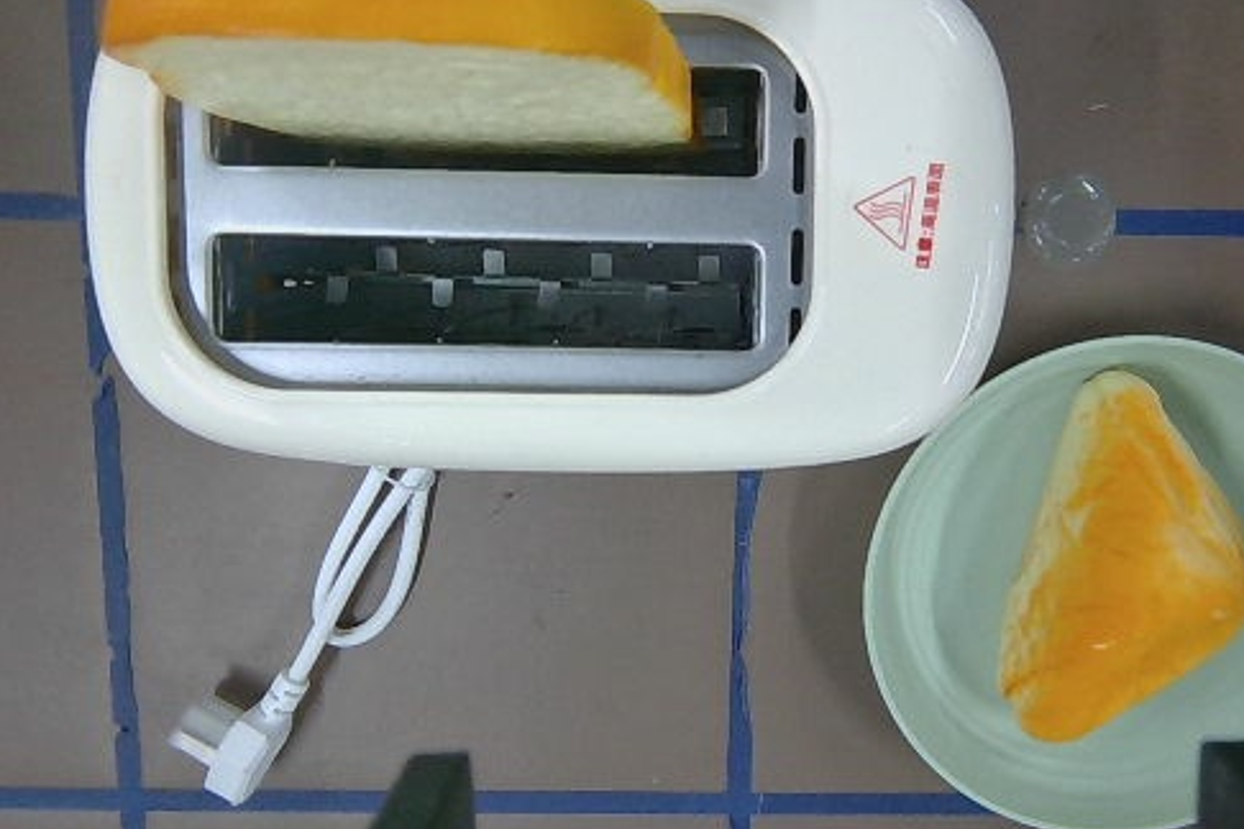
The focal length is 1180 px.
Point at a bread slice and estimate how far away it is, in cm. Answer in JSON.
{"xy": [1135, 584], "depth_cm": 42.1}
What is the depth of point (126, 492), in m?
0.458
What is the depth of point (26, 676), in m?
0.469
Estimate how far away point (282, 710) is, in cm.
45.3
